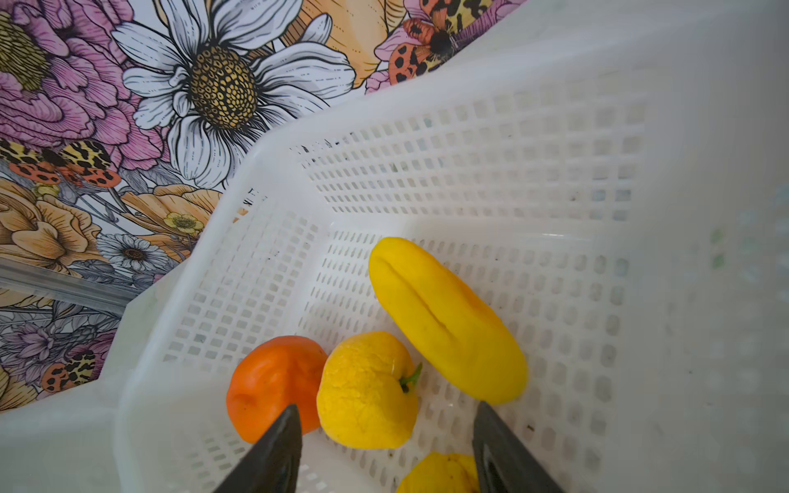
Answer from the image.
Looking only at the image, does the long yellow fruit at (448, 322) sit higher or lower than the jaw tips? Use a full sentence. The long yellow fruit at (448, 322) is higher in the image.
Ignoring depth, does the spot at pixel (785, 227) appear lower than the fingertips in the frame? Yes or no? No.
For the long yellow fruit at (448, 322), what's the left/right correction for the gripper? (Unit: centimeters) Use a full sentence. The lateral move that lines the hand up with the long yellow fruit at (448, 322) is 3.5 centimetres right.
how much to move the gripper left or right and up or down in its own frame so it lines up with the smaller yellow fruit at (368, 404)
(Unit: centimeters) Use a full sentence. The in-plane displacement from the gripper axis to the smaller yellow fruit at (368, 404) amounts to 0.8 centimetres left and 4.4 centimetres down.
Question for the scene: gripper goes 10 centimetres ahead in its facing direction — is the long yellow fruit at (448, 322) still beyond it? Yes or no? No
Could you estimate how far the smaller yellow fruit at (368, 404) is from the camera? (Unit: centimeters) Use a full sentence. From the viewpoint of this photo, the smaller yellow fruit at (368, 404) is 14.8 centimetres away.
